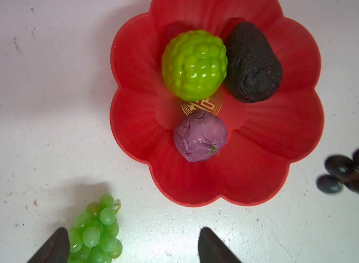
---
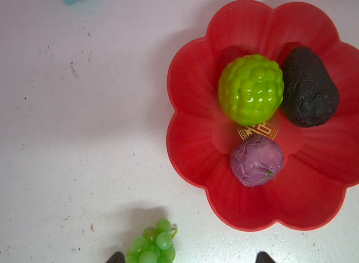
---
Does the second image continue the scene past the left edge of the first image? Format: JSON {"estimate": "yes"}
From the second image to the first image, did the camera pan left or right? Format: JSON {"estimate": "right"}
